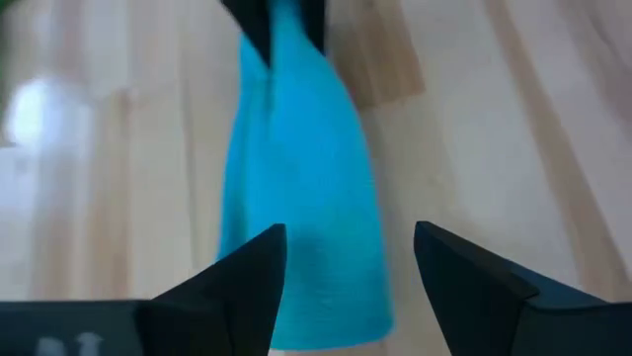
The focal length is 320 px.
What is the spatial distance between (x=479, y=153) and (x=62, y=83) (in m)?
0.313

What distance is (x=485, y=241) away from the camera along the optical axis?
0.131 meters

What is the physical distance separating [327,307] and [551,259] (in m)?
0.089

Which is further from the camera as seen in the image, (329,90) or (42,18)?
(42,18)

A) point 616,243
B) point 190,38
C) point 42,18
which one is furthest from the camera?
point 42,18

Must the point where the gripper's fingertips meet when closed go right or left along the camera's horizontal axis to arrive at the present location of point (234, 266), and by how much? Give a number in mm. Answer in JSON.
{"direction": "left", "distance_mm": 29}

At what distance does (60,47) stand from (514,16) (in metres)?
0.343

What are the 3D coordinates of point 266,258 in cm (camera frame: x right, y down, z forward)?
(-1.3, 2.0, 8.1)

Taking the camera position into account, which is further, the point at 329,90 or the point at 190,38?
the point at 190,38

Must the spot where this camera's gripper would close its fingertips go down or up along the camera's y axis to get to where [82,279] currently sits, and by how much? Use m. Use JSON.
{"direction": "down", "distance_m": 0.042}

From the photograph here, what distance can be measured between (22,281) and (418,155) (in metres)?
0.270

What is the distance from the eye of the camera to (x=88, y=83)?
0.248 meters

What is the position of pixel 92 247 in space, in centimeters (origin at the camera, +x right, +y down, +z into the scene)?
(-14.5, 4.3, 20.2)

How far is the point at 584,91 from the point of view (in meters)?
0.133

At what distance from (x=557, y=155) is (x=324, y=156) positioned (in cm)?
9.6

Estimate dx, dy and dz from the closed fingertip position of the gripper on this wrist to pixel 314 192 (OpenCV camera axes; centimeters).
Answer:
(-1.2, -1.4, 2.1)

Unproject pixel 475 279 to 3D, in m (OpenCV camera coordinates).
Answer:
(0.035, 0.022, 0.071)

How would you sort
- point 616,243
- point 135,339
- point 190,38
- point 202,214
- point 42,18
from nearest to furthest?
point 135,339 → point 616,243 → point 202,214 → point 190,38 → point 42,18

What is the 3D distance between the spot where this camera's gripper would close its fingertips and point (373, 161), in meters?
0.057

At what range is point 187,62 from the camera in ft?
0.708

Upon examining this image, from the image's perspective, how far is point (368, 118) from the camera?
0.533 feet

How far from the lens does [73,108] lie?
0.810 feet

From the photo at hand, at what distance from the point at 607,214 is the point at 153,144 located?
237 mm

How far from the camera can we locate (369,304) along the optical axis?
0.428 ft

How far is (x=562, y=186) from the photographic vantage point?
0.417ft

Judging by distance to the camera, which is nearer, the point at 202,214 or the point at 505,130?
the point at 505,130

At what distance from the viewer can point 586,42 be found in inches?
5.43
